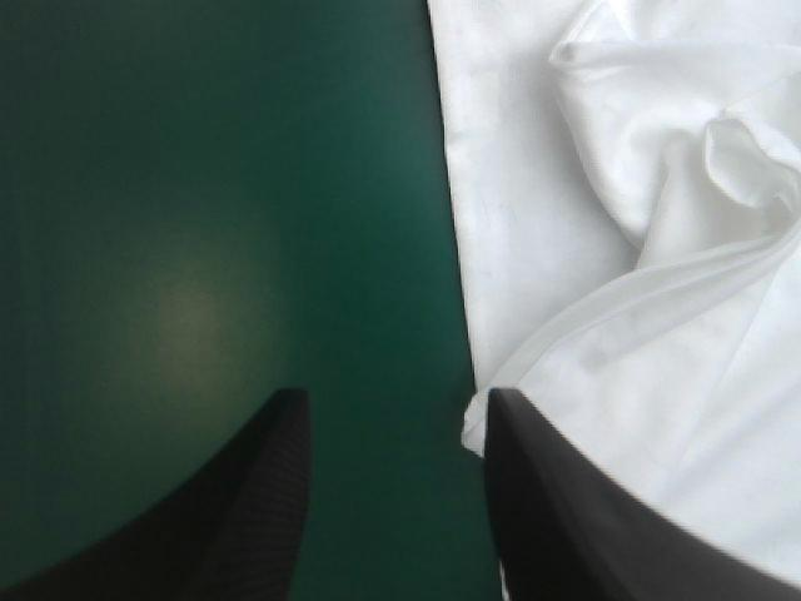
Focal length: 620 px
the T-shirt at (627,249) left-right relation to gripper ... right
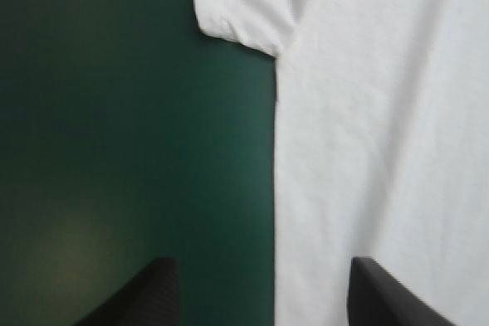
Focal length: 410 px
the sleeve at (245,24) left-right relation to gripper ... left
